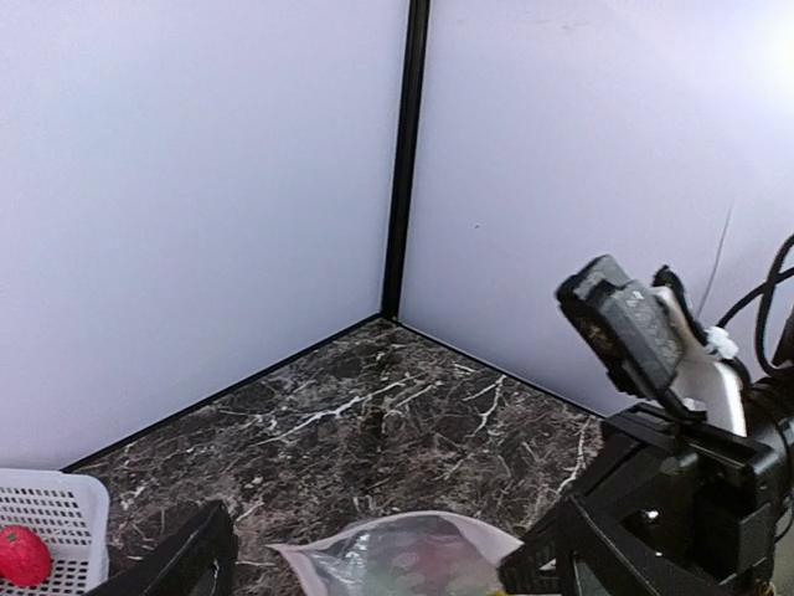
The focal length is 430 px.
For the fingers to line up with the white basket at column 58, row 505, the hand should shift 348 mm left.
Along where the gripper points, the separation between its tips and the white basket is 138 mm.
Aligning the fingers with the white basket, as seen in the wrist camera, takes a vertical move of 240 mm down.
